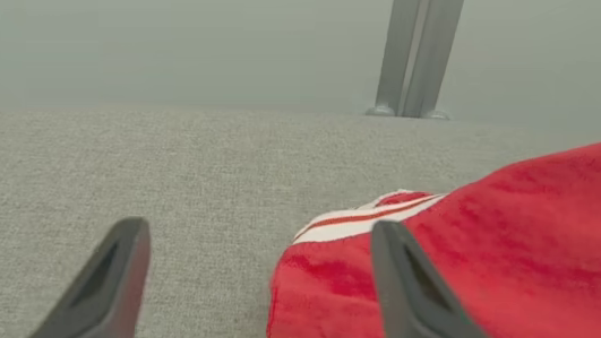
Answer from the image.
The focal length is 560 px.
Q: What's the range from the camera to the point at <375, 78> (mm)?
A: 713 millimetres.
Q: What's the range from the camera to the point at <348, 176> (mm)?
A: 320 millimetres.
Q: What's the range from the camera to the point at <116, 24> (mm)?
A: 654 millimetres.
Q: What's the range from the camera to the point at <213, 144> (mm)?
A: 346 millimetres.
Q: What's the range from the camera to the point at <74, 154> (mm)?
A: 317 millimetres.
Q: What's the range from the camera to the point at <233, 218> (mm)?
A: 273 millimetres.
